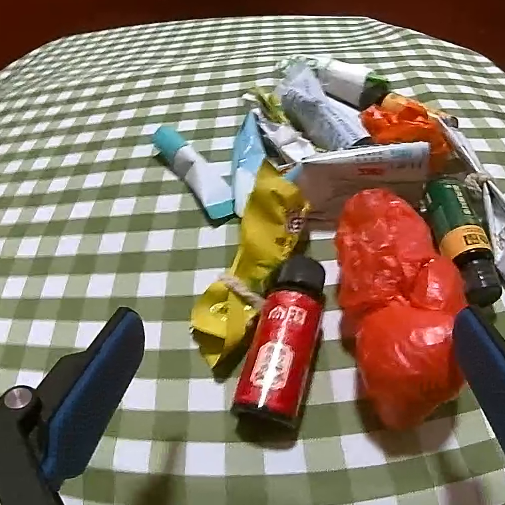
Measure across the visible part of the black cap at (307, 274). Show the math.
Real span ≈ 1.9 cm
Edges: (280, 268), (324, 278)
Span in the image = √((324 − 280)² + (278 − 268)²) = 45 px
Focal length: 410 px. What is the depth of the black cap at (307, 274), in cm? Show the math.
Depth = focal length × real span ÷ span in the image = 410 × 1.9 ÷ 45 = 17.3 cm
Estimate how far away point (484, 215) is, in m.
0.211
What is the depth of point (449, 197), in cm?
20.0
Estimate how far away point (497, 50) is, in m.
1.588
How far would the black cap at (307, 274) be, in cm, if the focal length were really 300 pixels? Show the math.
Depth = focal length × real span ÷ span in the image = 300 × 1.9 ÷ 45 = 12.7 cm
